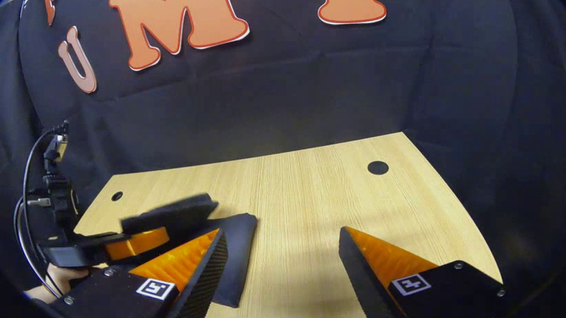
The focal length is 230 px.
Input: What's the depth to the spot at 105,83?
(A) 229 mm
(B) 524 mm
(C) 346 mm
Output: B
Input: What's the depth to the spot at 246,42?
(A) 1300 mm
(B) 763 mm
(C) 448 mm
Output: C
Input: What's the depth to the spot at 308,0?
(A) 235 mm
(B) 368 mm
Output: B
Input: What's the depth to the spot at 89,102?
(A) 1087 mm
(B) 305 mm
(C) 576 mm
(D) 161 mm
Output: C
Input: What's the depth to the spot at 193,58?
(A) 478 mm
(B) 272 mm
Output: A
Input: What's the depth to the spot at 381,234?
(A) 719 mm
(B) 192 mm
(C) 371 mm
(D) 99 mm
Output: C
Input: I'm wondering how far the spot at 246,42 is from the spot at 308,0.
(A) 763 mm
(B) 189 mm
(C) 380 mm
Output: B
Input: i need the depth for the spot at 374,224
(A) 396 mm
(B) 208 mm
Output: A
